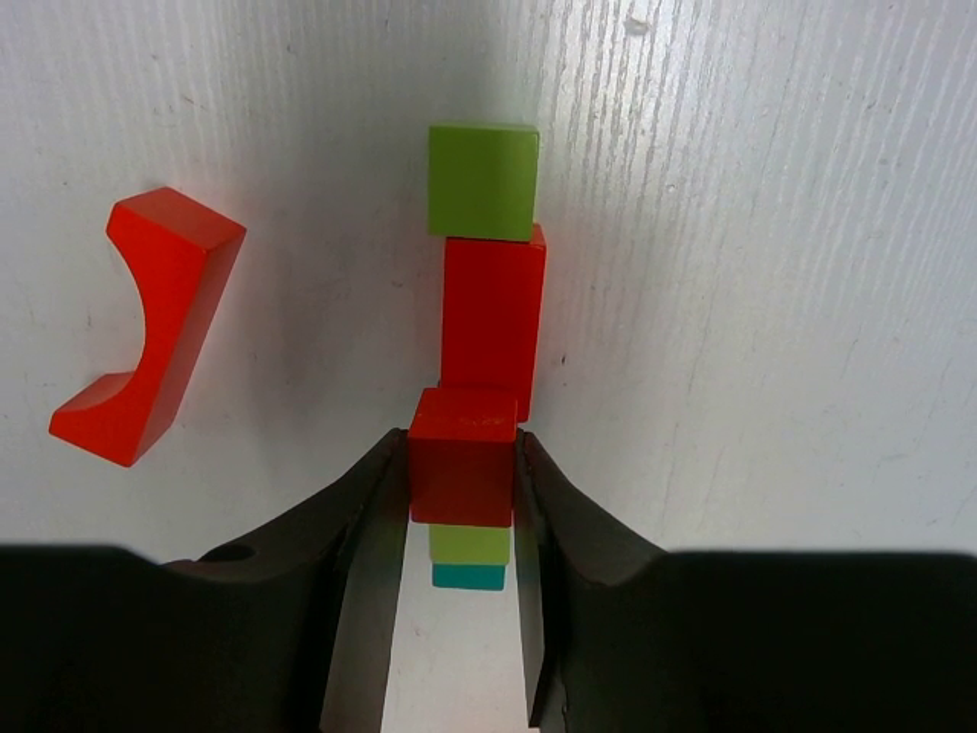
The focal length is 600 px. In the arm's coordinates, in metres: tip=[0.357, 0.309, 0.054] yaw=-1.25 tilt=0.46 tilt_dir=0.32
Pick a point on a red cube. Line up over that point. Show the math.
Red cube: pixel (463, 428)
Where the gripper would land: (463, 442)
Gap right in the image ≈ -0.001 m
Gap up in the image ≈ 0.008 m
Image right, in the arm's axes = (cos(yaw), sin(yaw)) = (cos(-1.25), sin(-1.25)) = (0.315, -0.949)
Image up, in the arm's axes = (-sin(yaw), cos(yaw)) = (0.949, 0.315)
Move = gap right × image right + gap up × image up = -0.001 × (0.315, -0.949) + 0.008 × (0.949, 0.315) = (0.007, 0.003) m
Target = tip + move = (0.357, 0.309) + (0.007, 0.003) = (0.364, 0.312) m
Length of the move = √(0.007² + 0.003²) = 0.008 m
Already lined up (within 0.02 m)? 0.008 < 0.02, so yes
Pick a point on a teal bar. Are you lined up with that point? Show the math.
Teal bar: pixel (446, 576)
Where the gripper would land: (463, 442)
Gap right in the image ≈ -0.008 m
Gap up in the image ≈ -0.071 m
Image right, in the arm's axes = (cos(yaw), sin(yaw)) = (cos(-1.25), sin(-1.25)) = (0.315, -0.949)
Image up, in the arm's axes = (-sin(yaw), cos(yaw)) = (0.949, 0.315)
Move = gap right × image right + gap up × image up = -0.008 × (0.315, -0.949) + (-0.071) × (0.949, 0.315) = (-0.070, -0.015) m
Target = tip + move = (0.357, 0.309) + (-0.070, -0.015) = (0.287, 0.294) m
Length of the move = √((-0.070)² + (-0.015)²) = 0.072 m
Lined up (within 0.02 m)? 0.072 ≥ 0.02, so no
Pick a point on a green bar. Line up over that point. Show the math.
Green bar: pixel (480, 164)
Where the gripper would land: (463, 442)
Gap right in the image ≈ 0.003 m
Gap up in the image ≈ 0.064 m
Image right, in the arm's axes = (cos(yaw), sin(yaw)) = (cos(-1.25), sin(-1.25)) = (0.315, -0.949)
Image up, in the arm's axes = (-sin(yaw), cos(yaw)) = (0.949, 0.315)
Move = gap right × image right + gap up × image up = 0.003 × (0.315, -0.949) + 0.064 × (0.949, 0.315) = (0.062, 0.017) m
Target = tip + move = (0.357, 0.309) + (0.062, 0.017) = (0.419, 0.326) m
Length of the move = √(0.062² + 0.017²) = 0.064 m
Already lined up (within 0.02 m)? 0.064 ≥ 0.02, so no
